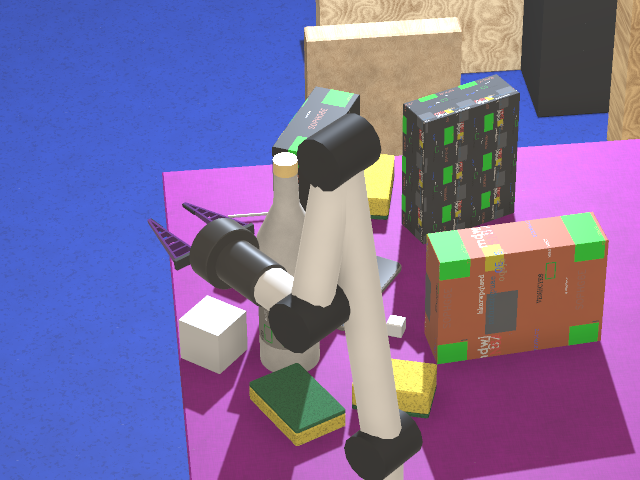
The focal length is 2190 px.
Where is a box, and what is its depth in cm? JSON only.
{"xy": [515, 287], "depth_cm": 273.0}
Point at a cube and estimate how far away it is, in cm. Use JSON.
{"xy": [213, 334], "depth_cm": 273.3}
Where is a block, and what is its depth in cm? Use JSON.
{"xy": [396, 326], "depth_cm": 281.1}
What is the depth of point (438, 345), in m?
2.758
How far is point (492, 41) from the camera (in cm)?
503.0
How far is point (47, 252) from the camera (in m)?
4.520
